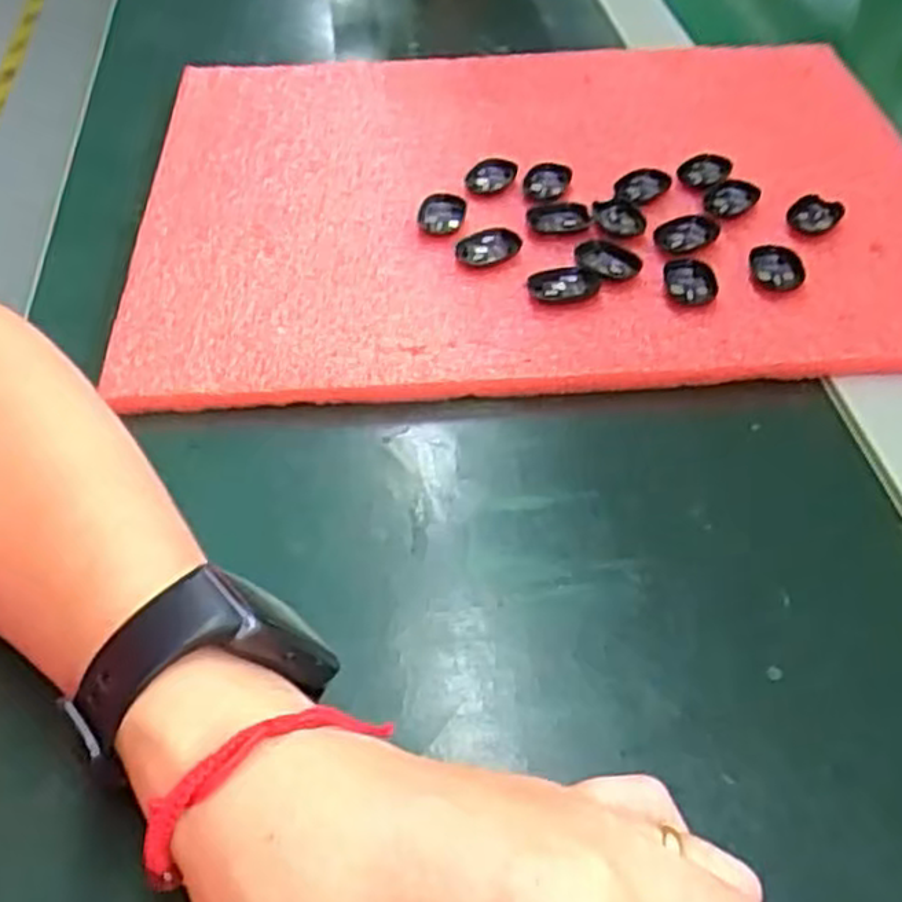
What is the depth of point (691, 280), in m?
0.374
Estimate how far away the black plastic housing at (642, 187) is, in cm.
41.8
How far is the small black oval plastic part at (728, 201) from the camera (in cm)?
41.4
